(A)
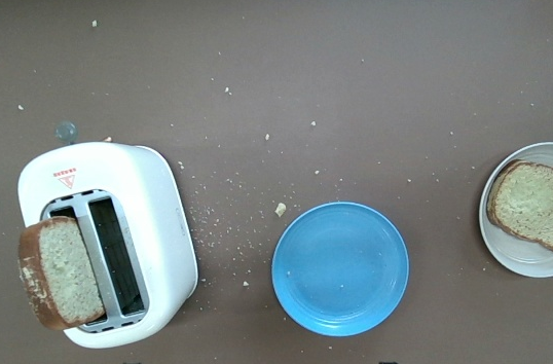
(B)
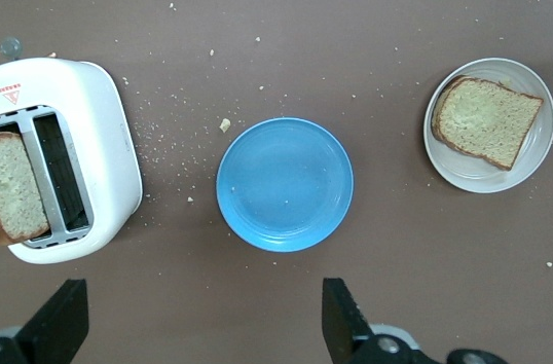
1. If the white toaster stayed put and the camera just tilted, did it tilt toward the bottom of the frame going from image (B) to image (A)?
no
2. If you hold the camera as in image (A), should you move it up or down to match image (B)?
down
